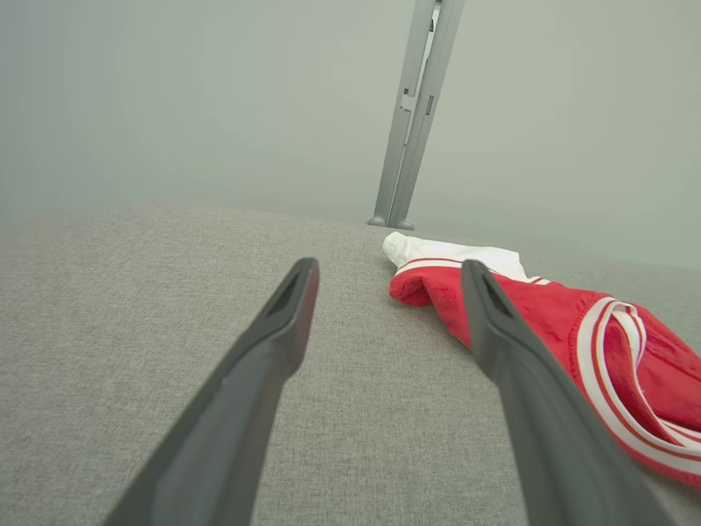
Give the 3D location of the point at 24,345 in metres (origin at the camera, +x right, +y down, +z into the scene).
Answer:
(-0.205, 0.052, 0.234)

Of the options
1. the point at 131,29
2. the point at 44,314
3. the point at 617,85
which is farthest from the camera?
the point at 617,85

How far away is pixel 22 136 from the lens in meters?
0.669

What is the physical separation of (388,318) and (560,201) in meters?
0.660

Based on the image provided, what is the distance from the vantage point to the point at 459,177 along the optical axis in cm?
72.4

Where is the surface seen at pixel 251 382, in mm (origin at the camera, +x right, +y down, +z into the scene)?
(-18, 22, 69)

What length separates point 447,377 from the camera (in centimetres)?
25.1

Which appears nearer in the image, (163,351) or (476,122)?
(163,351)

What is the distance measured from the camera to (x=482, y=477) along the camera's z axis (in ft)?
0.652

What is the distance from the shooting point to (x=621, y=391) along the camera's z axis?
22.1cm

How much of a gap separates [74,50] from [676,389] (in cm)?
89.1

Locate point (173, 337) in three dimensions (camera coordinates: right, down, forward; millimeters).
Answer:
(-119, 50, 251)

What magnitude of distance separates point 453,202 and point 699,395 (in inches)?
22.79

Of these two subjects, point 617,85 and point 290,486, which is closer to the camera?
point 290,486

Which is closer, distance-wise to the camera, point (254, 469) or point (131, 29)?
point (254, 469)

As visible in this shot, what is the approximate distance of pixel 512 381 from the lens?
71 mm

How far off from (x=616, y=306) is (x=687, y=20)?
70.3 cm

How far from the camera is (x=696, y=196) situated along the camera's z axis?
29.60 inches

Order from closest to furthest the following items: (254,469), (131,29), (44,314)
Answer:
(254,469)
(44,314)
(131,29)

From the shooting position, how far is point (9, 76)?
61.2cm

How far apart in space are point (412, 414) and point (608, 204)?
800 mm

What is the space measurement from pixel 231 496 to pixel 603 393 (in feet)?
0.823

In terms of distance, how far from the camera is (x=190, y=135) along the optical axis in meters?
0.673
